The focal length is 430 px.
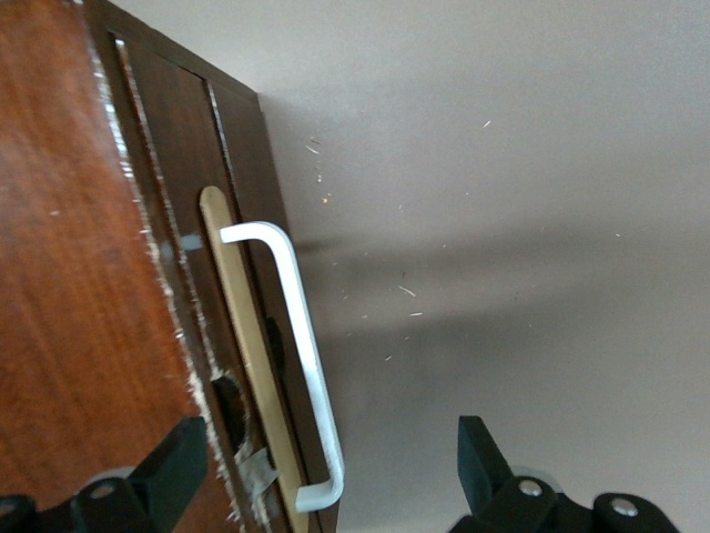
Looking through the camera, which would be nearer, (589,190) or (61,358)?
(61,358)

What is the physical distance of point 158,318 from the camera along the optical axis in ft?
0.544

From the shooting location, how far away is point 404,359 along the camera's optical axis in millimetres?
389

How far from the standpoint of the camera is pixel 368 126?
13.55 inches

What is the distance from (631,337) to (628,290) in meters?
0.044

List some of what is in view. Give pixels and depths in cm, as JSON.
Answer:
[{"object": "whole handle", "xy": [311, 360], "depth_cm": 22.1}]

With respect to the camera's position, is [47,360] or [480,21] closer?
[47,360]

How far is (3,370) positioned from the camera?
0.175 m

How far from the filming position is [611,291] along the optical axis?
0.368 metres

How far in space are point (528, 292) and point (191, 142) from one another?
295mm

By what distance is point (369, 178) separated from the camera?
354 mm

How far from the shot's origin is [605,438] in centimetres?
40.1

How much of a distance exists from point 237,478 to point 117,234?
0.373 ft

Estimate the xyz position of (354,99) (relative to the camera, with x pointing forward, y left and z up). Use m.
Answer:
(0.340, 0.003, 0.136)

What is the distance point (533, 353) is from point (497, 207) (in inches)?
5.38

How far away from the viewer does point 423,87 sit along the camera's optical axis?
1.102 ft

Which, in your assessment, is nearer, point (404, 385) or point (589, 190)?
point (589, 190)

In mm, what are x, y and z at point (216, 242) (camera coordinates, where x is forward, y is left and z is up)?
(198, 65, 13)
